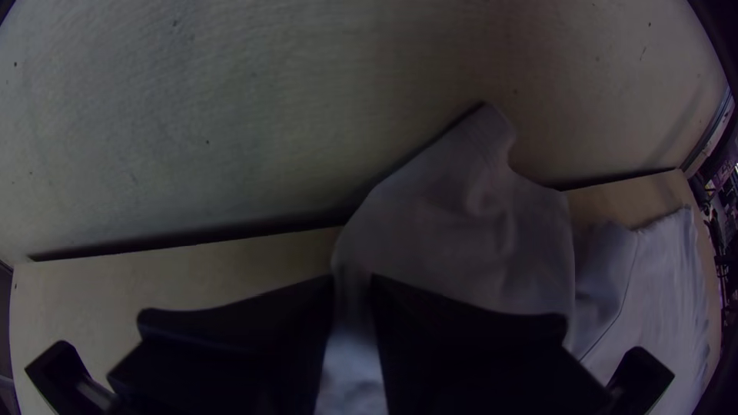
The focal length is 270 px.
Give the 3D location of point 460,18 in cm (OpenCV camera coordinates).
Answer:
(3.9, -6.9, 7.1)

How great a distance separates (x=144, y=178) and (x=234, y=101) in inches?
2.69

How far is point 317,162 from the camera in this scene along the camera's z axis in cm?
12.2

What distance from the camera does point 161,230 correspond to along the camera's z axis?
0.137 metres

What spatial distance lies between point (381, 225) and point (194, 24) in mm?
113

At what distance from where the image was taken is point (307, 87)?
8.9 cm

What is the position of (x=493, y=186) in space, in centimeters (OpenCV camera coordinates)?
(7.7, -1.3, 13.1)

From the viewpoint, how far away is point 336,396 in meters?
0.099

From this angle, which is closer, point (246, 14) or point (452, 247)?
point (246, 14)

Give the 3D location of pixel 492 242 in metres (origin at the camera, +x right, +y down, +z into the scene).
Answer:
(0.078, 0.018, 0.133)

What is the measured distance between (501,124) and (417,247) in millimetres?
75

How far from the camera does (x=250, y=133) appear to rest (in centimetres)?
10.1

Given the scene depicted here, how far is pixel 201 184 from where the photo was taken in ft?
0.387

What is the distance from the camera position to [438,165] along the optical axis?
12.3 cm

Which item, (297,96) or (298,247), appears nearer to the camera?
(297,96)

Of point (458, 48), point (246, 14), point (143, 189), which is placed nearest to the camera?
point (246, 14)

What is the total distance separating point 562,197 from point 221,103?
0.678 feet

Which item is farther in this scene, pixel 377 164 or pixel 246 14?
pixel 377 164

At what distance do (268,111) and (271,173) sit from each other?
0.036 meters

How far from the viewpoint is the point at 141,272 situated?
119 mm

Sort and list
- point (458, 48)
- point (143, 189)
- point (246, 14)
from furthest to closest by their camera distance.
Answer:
point (143, 189) → point (458, 48) → point (246, 14)

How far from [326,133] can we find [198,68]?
0.059m

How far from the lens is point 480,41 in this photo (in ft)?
0.262
